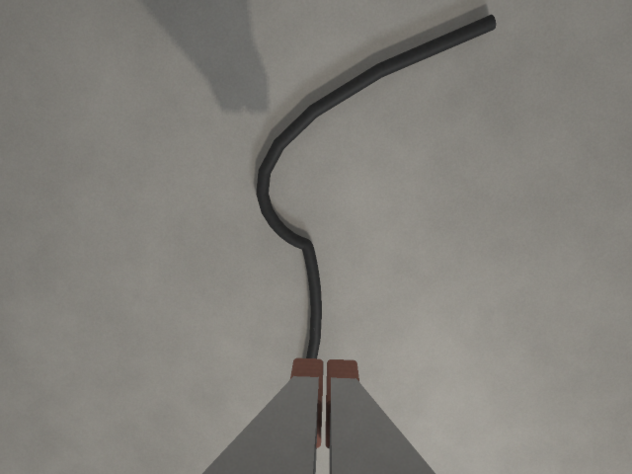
Input: At what distance from the camera does the spot at (x=518, y=374) appear? Report lengths in cm. No need to be exact. Answer in JSON.
Output: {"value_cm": 20}
Input: Camera-to-spot at (x=193, y=241) range? Report lengths in cm. No need to be exact. Answer in JSON.
Output: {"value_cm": 19}
Input: Let me know the depth of the spot at (x=7, y=208). Report lengths in cm. No need to be exact. Answer in JSON.
Output: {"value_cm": 19}
Input: Estimate the distance between the camera and the spot at (x=339, y=1). Report lengths in cm. No need to be exact. Answer in JSON.
Output: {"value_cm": 16}
Input: Along the viewing direction, how far away is the spot at (x=250, y=89)? Report lengths in cm. No need to be exact. Answer in JSON.
Output: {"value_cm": 17}
Input: how far the spot at (x=193, y=241) from the spot at (x=518, y=374)
Report lengths in cm. No need to be exact. Answer in JSON.
Output: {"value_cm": 19}
Input: Camera distance of the spot at (x=318, y=44)? Report lengths in cm. No need to be exact. Answer in JSON.
Output: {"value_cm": 17}
Input: Where along the depth axis is the spot at (x=299, y=122), counting from the camera? Report lengths in cm. No need to be exact. Answer in JSON.
Output: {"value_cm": 17}
